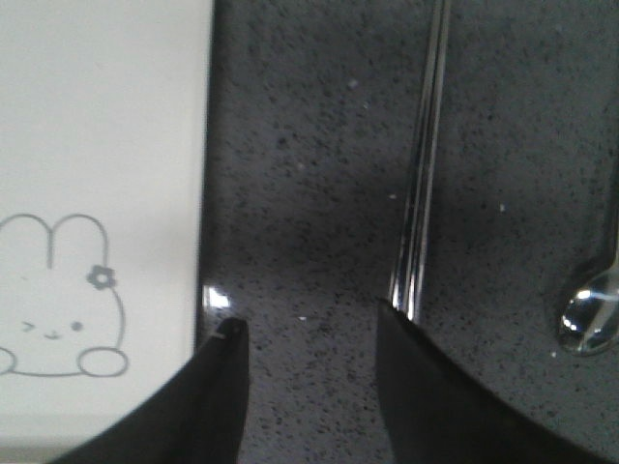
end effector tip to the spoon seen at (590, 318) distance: 17.9 centimetres
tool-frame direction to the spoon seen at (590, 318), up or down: down
